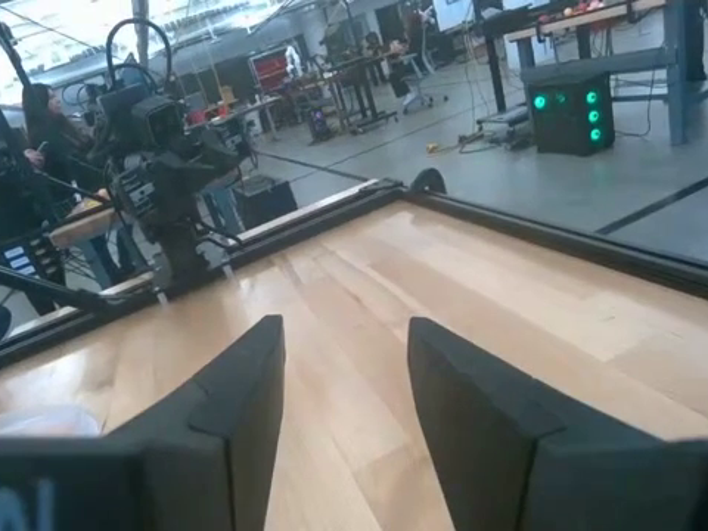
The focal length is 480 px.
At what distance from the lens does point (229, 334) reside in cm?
55.1

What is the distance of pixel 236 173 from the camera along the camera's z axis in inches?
24.54

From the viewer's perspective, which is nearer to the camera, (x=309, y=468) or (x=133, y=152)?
(x=309, y=468)

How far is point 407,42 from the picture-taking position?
464.5cm

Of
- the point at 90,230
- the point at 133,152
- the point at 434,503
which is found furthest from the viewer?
the point at 90,230

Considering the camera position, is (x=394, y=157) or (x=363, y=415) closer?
(x=363, y=415)

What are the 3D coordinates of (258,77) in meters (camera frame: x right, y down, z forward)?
(-0.886, -1.746, 4.416)

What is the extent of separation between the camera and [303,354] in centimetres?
47.0

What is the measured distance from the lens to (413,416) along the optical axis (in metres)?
0.357

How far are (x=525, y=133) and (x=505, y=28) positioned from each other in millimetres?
782

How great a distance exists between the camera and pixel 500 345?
398mm

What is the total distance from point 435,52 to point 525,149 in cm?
156.2

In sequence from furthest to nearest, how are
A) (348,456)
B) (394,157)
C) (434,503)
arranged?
(394,157) → (348,456) → (434,503)

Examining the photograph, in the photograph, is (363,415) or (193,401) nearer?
(193,401)

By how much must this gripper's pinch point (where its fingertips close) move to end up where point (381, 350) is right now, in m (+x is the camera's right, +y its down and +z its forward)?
(0.023, 0.058, 0.331)

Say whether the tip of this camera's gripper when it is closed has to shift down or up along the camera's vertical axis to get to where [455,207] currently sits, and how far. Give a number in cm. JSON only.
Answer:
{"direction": "up", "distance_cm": 9.7}

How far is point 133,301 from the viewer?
713mm

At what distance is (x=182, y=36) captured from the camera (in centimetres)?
416.4

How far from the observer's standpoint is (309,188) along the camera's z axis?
12.434 feet

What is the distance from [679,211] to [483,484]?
2582 mm

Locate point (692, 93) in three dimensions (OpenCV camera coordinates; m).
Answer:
(1.926, -0.983, 2.918)

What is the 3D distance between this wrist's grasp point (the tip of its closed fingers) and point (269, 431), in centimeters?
3.3

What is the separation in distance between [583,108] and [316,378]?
3.171 metres

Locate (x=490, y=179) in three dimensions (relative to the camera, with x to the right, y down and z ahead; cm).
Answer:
(91.4, -58.4, 335.7)

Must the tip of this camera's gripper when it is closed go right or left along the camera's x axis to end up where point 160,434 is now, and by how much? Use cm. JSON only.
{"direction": "left", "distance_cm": 2.4}

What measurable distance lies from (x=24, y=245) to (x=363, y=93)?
3534 millimetres
